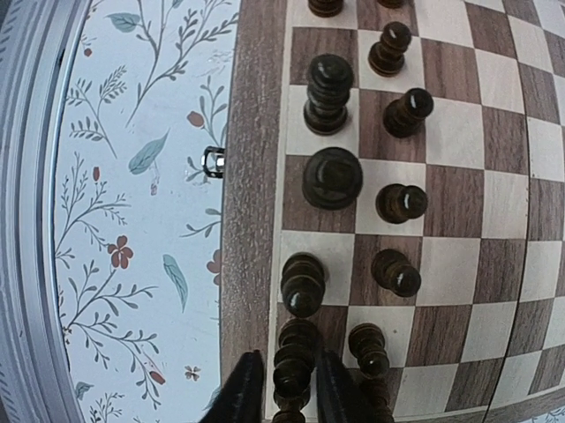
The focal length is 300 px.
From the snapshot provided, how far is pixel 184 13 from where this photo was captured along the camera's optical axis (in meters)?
0.149

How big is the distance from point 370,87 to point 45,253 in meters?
0.218

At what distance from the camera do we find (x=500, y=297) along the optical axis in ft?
0.371

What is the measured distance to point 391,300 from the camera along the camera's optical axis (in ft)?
0.386

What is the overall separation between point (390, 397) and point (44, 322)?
228mm

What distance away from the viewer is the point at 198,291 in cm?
15.0

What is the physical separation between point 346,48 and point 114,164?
0.451 ft

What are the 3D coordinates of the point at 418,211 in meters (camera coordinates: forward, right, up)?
(0.092, 0.044, -0.001)

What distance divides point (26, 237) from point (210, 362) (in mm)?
158

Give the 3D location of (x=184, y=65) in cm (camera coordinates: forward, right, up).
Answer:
(14.9, -5.6, 8.0)

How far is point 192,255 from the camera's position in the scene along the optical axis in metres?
0.150

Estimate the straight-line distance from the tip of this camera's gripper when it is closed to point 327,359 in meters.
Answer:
0.019

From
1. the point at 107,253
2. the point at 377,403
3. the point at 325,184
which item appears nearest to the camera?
the point at 325,184

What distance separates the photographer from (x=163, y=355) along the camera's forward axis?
152mm

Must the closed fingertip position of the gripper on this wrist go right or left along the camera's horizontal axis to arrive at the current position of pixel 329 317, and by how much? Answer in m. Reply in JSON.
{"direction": "right", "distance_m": 0.018}

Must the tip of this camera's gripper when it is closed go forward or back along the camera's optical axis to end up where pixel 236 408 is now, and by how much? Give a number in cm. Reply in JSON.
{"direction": "back", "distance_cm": 3.5}

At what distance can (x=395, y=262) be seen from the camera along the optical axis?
103 millimetres

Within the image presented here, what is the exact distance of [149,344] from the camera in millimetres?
153

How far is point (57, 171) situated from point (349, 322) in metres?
0.192

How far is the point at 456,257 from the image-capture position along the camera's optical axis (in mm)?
115

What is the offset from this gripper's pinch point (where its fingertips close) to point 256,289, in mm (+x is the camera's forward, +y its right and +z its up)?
(29, -13, 19)

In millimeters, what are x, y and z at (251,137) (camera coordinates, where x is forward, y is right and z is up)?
(122, -14, 30)

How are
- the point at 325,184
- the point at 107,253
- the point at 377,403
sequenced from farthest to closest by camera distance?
the point at 107,253 → the point at 377,403 → the point at 325,184

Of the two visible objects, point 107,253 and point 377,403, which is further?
point 107,253

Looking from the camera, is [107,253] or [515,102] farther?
[107,253]

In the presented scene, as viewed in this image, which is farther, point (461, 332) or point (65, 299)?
point (65, 299)

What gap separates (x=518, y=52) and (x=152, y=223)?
0.218m
